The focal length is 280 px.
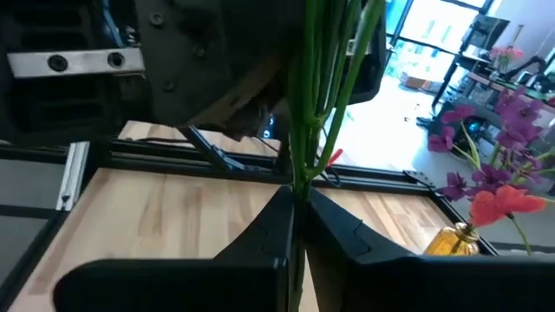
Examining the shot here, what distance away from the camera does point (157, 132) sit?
0.636 meters

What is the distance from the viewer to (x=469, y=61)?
3469 mm

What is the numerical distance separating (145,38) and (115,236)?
375 mm

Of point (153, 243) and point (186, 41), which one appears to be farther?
point (153, 243)

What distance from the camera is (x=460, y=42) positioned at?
11.614ft

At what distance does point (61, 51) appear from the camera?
0.354 feet

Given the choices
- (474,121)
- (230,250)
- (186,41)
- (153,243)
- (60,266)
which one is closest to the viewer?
(230,250)

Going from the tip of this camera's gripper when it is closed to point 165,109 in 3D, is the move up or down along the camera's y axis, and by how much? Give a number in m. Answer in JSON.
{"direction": "up", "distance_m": 0.036}

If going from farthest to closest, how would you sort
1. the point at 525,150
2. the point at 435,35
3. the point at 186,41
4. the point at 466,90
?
the point at 435,35, the point at 466,90, the point at 525,150, the point at 186,41

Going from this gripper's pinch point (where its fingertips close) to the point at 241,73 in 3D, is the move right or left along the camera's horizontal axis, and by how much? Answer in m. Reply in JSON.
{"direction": "left", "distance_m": 0.022}

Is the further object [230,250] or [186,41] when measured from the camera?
[186,41]

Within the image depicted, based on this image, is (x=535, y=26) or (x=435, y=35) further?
(x=435, y=35)

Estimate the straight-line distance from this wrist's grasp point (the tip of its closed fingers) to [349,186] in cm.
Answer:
54.6

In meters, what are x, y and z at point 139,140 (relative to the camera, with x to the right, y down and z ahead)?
(-0.279, -0.025, 0.574)

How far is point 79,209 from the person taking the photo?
418 mm

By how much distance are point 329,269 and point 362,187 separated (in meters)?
0.597

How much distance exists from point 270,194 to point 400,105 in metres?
4.176

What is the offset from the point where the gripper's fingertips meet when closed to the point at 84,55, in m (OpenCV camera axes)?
(-0.087, -0.057, 0.002)

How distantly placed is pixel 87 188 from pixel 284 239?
49.9cm

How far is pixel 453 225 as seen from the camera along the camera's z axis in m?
0.608

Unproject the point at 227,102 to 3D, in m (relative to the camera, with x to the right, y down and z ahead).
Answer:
(-0.018, -0.019, 0.104)

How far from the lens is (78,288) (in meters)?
0.034

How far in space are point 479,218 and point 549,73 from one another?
3962 mm

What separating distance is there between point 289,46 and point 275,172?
522 mm

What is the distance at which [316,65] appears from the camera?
2.88 inches

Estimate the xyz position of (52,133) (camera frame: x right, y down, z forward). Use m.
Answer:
(-0.090, -0.008, 0.113)

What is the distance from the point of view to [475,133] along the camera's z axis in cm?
315.6
